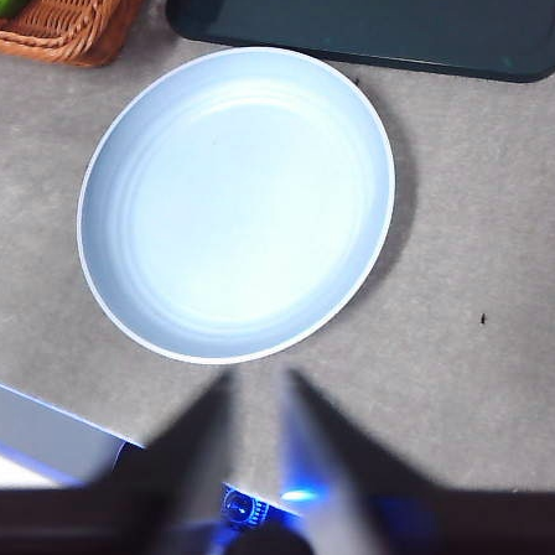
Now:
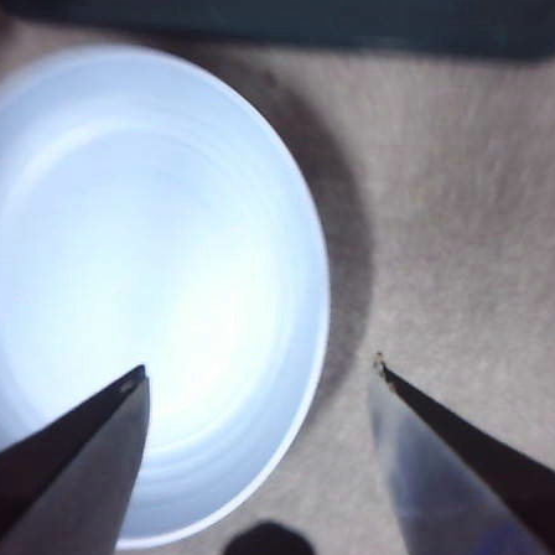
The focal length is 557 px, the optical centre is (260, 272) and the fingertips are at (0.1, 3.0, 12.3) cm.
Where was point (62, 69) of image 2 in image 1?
[220, 55]
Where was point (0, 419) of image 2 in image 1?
[125, 289]
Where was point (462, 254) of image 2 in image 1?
[477, 190]
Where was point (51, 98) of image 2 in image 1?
[209, 77]
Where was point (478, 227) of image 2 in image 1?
[488, 173]
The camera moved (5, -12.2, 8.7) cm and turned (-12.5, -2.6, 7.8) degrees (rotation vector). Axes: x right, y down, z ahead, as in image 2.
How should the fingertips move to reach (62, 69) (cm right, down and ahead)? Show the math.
Match in image 1: (220, 55)
Lens distortion: small
With the camera's turn undone = (220, 55) rotated by (12.5, 2.6, -7.8) degrees = (201, -92)
Disparity in y = -92 - 69 = -161 px
Pixels from centre = -92 - 272 = -364 px
Depth = (focal length * move down - pixels from centre * move ahead) / disparity = (557 * (-12.2) - (-364) * 8.7) / (-161) = (-6795.4 - (-3166.8)) / (-161) = -3628.6 / (-161) = 22.5 cm
Right of the camera = (x - centre x) * depth / focal length = (62 - 260) * 22.5 / 557 = -8.0 cm
Down from the camera = (y - centre y) * depth / focal length = (69 - 272) * 22.5 / 557 = -8.2 cm
From the fingertips = (right, down, depth) - fingertips = (-8.0, -8.2, 22.5) - (0.1, 3.0, 12.3) = (-8.1, -11.2, 10.2) cm
Between the fingers? no
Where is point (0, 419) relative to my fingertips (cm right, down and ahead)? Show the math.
Match in image 1: (125, 289)
Lens distortion: small
With the camera's turn undone = (125, 289) rotated by (12.5, 2.6, -7.8) degrees = (145, 184)
Disparity in y = 184 - 419 = -235 px
Pixels from centre = 184 - 272 = -88 px
Depth = (focal length * move down - pixels from centre * move ahead) / disparity = (557 * (-12.2) - (-88) * 8.7) / (-235) = (-6795.4 - (-765.6)) / (-235) = -6029.8 / (-235) = 25.7 cm
Right of the camera = (x - centre x) * depth / focal length = (0 - 260) * 25.7 / 557 = -12.0 cm
Down from the camera = (y - centre y) * depth / focal length = (419 - 272) * 25.7 / 557 = 6.8 cm
From the fingertips = (right, down, depth) - fingertips = (-12.0, 6.8, 25.7) - (0.1, 3.0, 12.3) = (-12.1, 3.8, 13.4) cm
Between the fingers? no
